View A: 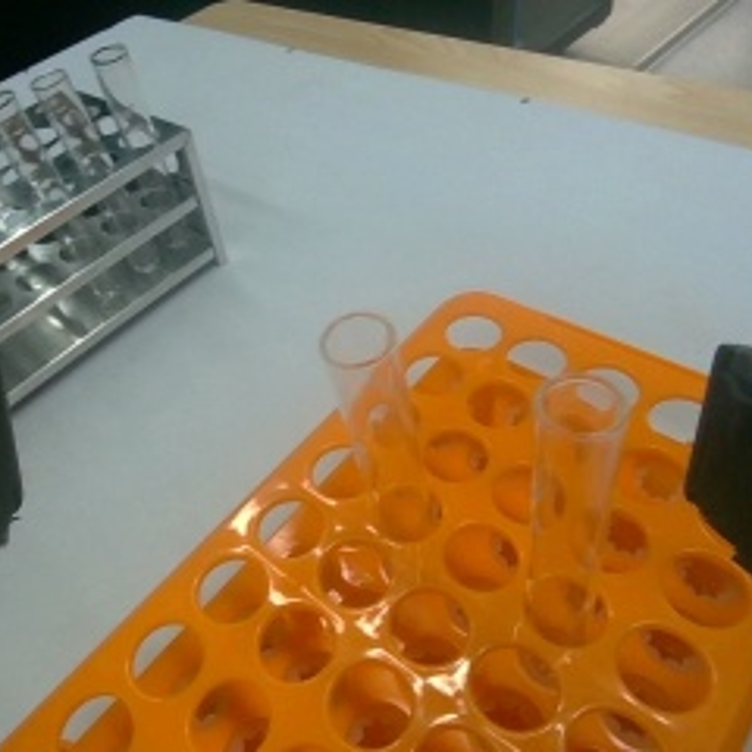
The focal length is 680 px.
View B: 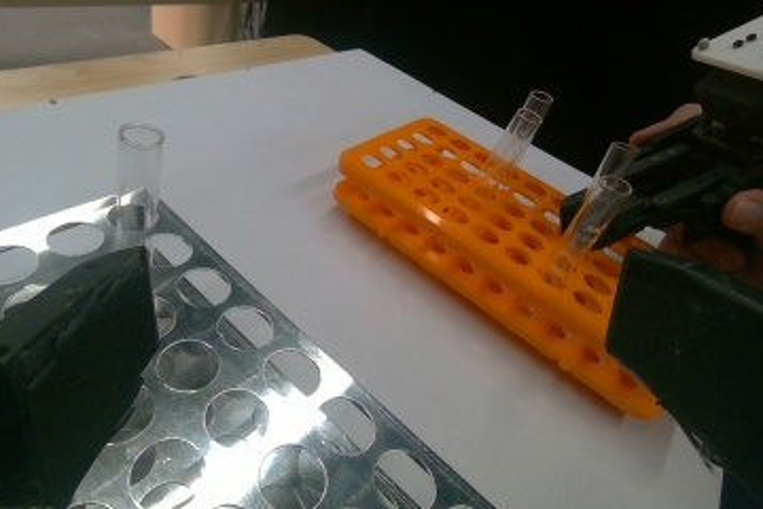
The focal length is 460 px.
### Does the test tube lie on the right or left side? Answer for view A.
right

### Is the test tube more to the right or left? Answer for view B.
left

